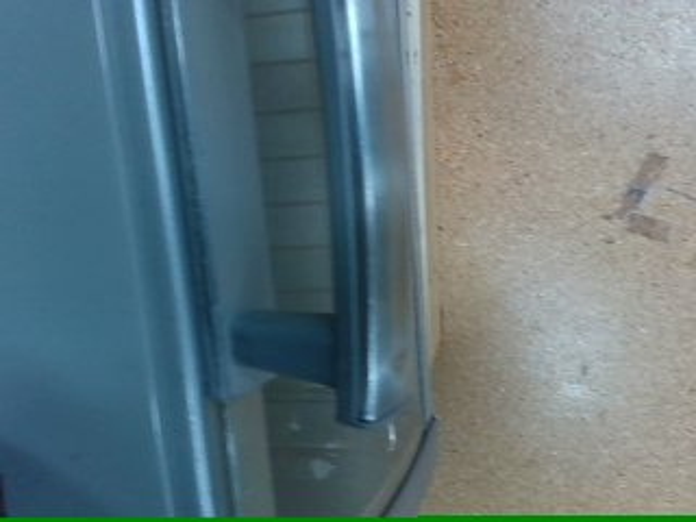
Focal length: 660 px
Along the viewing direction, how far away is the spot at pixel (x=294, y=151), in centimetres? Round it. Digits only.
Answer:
26
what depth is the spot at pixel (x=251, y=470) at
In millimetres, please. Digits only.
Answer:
182
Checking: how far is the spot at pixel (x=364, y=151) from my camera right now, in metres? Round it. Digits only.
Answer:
0.14
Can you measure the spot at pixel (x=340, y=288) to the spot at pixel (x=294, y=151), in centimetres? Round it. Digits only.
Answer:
13
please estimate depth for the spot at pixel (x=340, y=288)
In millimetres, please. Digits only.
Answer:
142
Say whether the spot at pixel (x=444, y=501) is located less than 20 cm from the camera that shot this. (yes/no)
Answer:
No.
